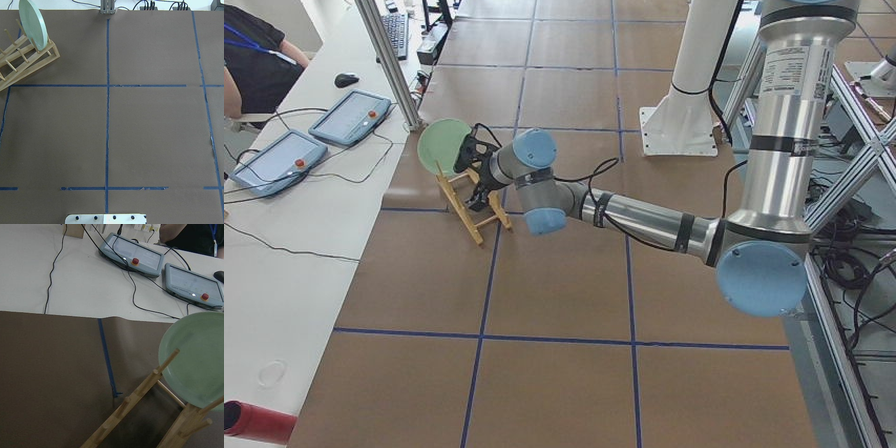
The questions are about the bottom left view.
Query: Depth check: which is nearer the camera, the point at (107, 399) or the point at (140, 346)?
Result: The point at (107, 399)
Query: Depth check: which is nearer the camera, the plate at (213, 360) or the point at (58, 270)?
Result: The plate at (213, 360)
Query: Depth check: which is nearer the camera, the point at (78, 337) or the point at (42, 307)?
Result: The point at (78, 337)
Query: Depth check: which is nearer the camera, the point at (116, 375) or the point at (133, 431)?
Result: The point at (133, 431)
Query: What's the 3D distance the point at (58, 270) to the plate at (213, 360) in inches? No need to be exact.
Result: Around 25 inches
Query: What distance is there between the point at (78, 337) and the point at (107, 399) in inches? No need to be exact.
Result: Around 7 inches
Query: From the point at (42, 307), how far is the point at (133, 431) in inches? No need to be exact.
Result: Around 18 inches
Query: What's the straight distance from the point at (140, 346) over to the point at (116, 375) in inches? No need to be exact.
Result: Around 5 inches
